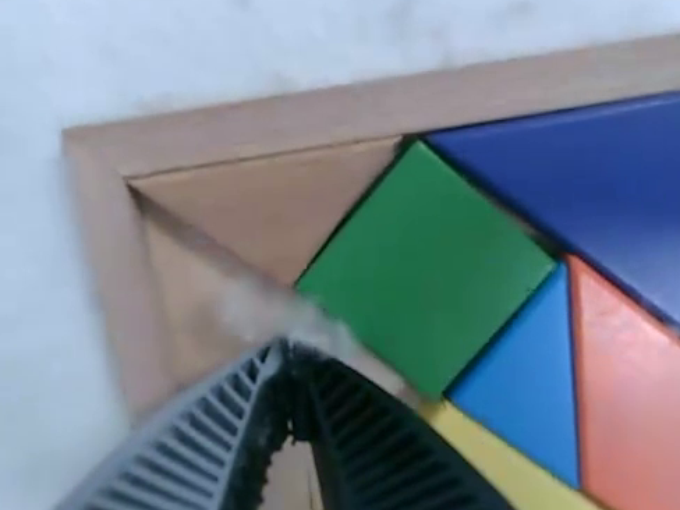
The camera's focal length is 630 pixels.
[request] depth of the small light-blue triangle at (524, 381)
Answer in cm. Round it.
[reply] 12
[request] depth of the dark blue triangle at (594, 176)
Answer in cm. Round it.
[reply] 11
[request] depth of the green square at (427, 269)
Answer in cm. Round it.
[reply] 11
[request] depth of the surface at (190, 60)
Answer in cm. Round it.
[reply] 10
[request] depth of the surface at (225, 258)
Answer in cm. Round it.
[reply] 11
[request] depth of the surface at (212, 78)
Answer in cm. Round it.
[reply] 10
